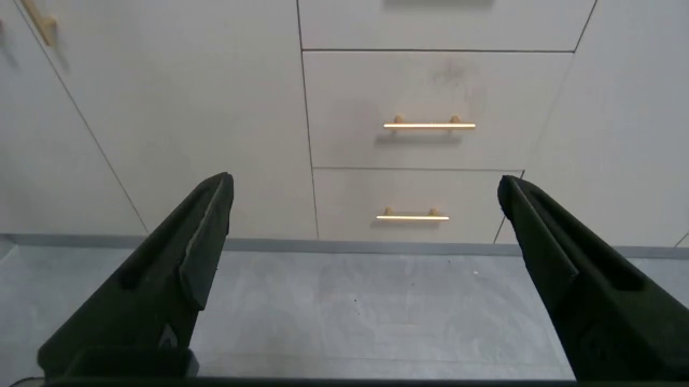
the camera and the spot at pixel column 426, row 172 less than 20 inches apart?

no

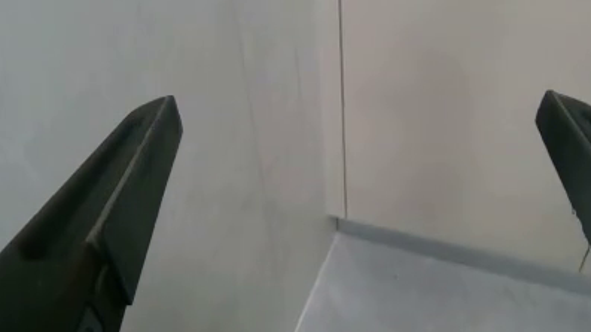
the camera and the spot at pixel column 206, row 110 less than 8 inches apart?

no

